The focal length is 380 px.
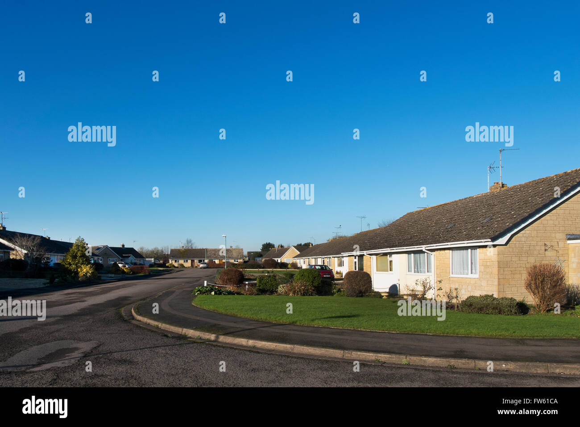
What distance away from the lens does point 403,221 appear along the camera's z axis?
27594 millimetres

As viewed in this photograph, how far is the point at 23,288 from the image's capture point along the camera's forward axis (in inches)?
1095

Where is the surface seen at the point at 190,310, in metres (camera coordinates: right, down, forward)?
(-3.85, 3.75, 14.77)

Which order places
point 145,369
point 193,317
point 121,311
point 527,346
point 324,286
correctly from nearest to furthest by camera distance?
point 145,369 < point 527,346 < point 193,317 < point 121,311 < point 324,286

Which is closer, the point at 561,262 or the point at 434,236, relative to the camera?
the point at 561,262

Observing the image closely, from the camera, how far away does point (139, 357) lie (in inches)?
311

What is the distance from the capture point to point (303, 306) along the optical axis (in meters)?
15.6

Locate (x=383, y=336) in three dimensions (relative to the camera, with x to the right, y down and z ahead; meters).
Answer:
(2.32, 3.07, 9.51)

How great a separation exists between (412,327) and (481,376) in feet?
12.1

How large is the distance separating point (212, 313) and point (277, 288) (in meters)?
9.52

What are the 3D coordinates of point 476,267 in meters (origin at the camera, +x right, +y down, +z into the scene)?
(7.47, 2.17, 15.26)

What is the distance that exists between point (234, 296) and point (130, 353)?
11619 millimetres

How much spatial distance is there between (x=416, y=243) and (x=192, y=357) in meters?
14.3

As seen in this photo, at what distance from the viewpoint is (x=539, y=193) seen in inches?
636

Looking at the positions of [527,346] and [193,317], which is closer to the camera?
[527,346]

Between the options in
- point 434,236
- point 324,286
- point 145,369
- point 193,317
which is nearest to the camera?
point 145,369

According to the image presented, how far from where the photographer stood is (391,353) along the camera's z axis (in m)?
7.83

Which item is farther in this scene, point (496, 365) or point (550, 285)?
point (550, 285)

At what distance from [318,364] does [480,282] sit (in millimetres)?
10029

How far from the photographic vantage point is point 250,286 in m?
23.2

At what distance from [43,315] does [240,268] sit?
120 feet

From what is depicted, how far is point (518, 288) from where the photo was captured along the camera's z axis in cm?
1419

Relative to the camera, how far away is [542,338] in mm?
9219
